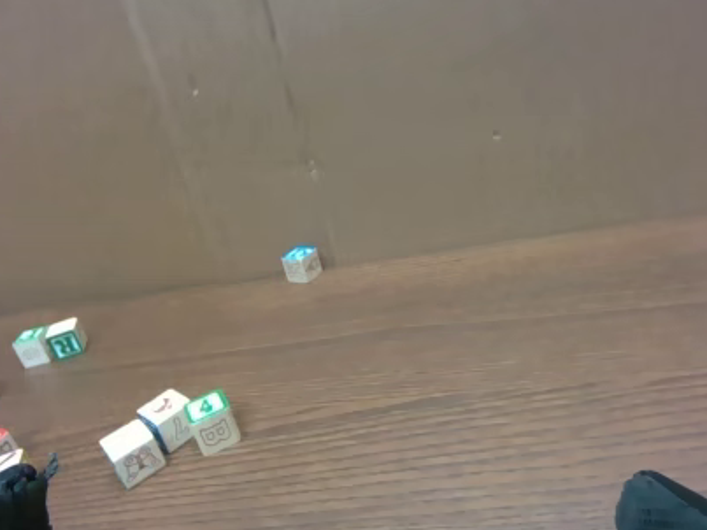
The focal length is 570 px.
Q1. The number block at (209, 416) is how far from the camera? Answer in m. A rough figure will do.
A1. About 0.40 m.

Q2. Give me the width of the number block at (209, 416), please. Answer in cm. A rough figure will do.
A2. I'd say 3 cm.

